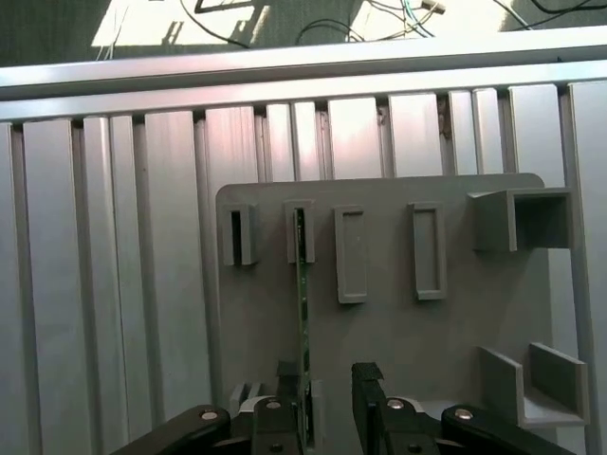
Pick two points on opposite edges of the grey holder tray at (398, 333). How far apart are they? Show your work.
Physical size ≈ 21.3 cm
Edge pixels: (212, 322), (549, 308)
Size in pixels = √((549 - 212)² + (322 - 308)²) = 337 px
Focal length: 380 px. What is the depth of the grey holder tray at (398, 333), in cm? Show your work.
Distance = focal length × physical size / size in pixels = 380 × 21.3 / 337 = 24.0 cm
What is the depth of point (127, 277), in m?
0.24
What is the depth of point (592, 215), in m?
0.24
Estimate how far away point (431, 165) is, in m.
0.24
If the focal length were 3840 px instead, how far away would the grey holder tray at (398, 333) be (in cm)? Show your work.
Distance = focal length × physical size / size in pixels = 3840 × 21.3 / 337 = 242.7 cm
